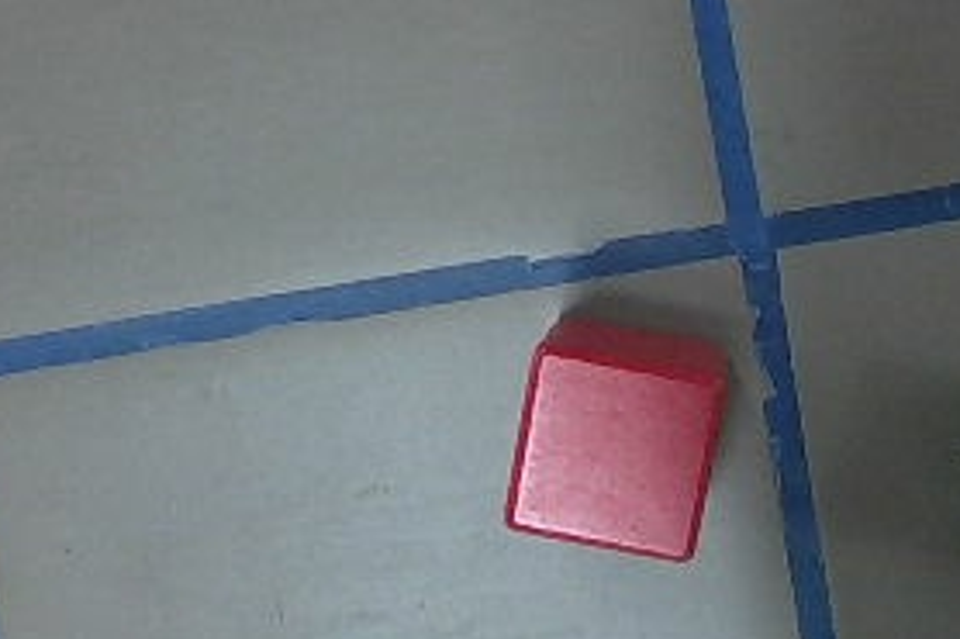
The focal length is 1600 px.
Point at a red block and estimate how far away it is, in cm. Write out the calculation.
Pixel: (623, 402)
Opposite edges: (521, 419), (711, 454)
Size in pixels = √((711 − 521)² + (454 − 419)²) = 193 px
Physical size ≈ 4.8 cm
Distance from the camera = focal length × physical size ÷ size in pixels = 1600 × 4.8 ÷ 193 = 39.8 cm
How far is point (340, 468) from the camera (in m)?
0.456
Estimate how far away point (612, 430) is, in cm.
39.8
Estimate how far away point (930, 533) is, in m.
0.456
